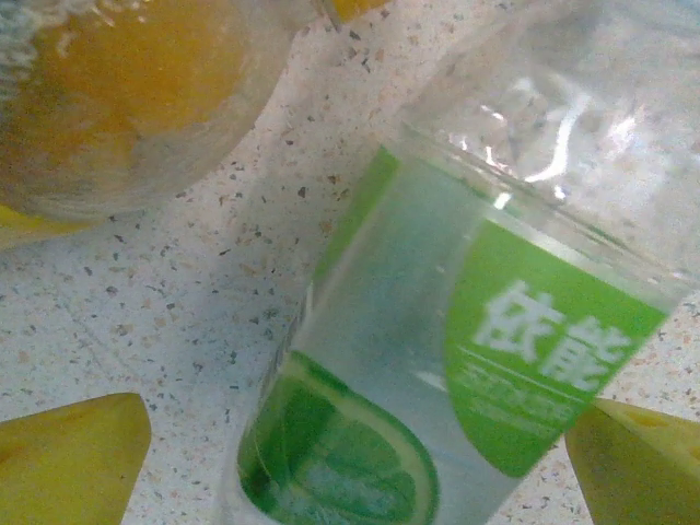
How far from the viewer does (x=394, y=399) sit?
0.070m

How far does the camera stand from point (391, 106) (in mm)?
109

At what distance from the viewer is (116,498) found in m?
0.084

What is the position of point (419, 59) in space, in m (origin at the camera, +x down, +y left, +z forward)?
(-0.050, -0.017, 0.104)

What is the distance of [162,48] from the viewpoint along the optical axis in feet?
0.224

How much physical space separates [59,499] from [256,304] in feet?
0.234

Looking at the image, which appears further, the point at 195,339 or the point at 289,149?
the point at 195,339

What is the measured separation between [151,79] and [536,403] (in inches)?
3.25

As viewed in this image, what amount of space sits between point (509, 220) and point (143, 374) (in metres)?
0.133

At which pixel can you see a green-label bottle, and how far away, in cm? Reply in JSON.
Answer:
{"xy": [438, 372], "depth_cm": 6.8}

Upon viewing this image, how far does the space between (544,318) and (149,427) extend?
3.43 inches

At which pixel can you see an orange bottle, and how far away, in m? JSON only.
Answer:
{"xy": [130, 98], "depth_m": 0.069}

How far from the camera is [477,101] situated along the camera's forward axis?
102mm

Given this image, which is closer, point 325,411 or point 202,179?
point 325,411

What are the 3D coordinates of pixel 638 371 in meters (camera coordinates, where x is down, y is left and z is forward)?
(0.034, -0.090, 0.131)

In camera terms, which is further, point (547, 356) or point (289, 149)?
point (289, 149)

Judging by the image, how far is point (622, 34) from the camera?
0.099 metres

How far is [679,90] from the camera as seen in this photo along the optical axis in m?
0.102

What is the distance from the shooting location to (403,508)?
0.255 feet
